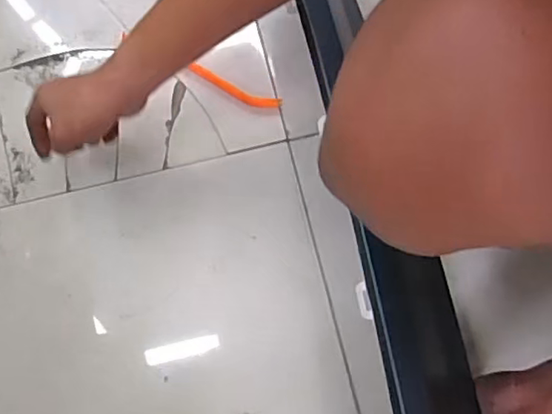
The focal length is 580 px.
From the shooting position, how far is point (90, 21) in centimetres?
66.6

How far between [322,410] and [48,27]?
0.52 m

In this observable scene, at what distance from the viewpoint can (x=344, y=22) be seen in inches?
21.51

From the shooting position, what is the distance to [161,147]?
636 mm

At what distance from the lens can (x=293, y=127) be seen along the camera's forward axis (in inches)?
25.29

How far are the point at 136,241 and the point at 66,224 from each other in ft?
0.26

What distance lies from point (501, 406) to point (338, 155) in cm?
31.9

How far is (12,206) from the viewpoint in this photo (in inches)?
24.44

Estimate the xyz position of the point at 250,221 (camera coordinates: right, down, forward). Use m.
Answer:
(-0.028, 0.014, 0.618)

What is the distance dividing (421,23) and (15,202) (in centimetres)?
53.0

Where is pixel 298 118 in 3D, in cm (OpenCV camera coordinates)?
(2.4, -9.8, 63.7)

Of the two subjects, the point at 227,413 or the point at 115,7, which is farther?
the point at 115,7

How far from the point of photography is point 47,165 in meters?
0.63

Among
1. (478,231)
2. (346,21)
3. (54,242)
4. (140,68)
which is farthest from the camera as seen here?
(54,242)

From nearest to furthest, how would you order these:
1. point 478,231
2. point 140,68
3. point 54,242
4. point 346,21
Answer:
point 478,231 → point 140,68 → point 346,21 → point 54,242

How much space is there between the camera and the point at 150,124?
63.8cm

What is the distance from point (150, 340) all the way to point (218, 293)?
8.2 cm

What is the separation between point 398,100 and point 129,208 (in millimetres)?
452

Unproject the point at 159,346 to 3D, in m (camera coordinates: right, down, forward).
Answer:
(-0.116, 0.138, 0.588)

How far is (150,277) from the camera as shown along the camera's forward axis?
0.60 meters

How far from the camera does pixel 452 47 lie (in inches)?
8.31

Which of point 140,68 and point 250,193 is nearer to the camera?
point 140,68
